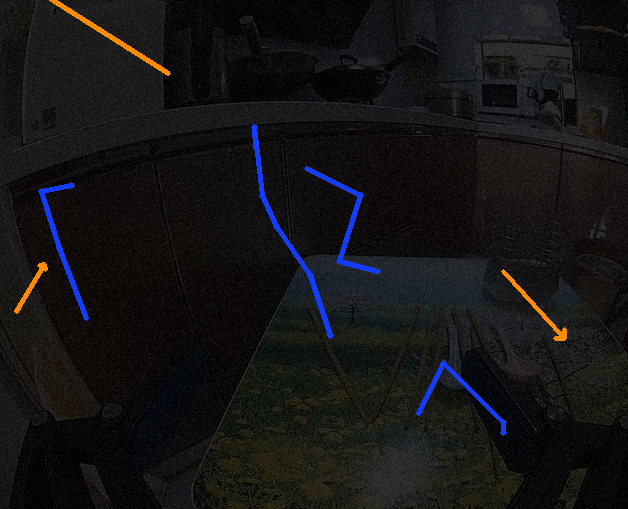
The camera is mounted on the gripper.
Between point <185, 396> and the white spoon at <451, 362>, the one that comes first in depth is point <185, 396>.
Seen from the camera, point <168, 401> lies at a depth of 8.1 cm.
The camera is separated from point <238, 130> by 49.8 cm.
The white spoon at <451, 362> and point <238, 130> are 50.2 cm apart.
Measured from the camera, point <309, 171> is 63.6 cm away.
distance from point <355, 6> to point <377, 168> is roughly 89.5 cm
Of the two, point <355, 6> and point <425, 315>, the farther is point <355, 6>.
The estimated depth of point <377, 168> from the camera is 78.9 cm.
